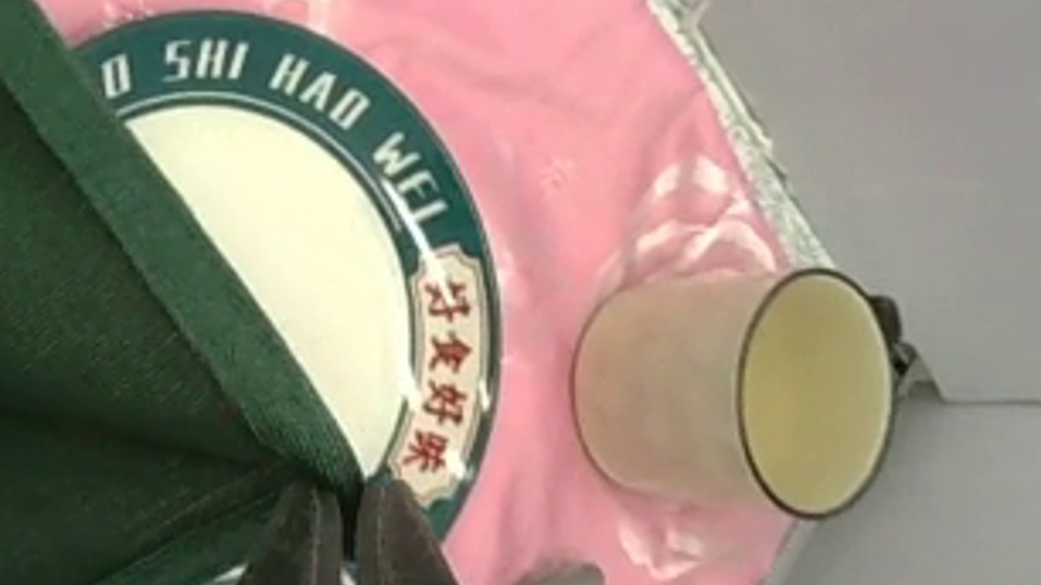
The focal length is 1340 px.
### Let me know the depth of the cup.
45.1 cm.

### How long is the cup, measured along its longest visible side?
11.6 cm.

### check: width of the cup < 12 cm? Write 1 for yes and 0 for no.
1

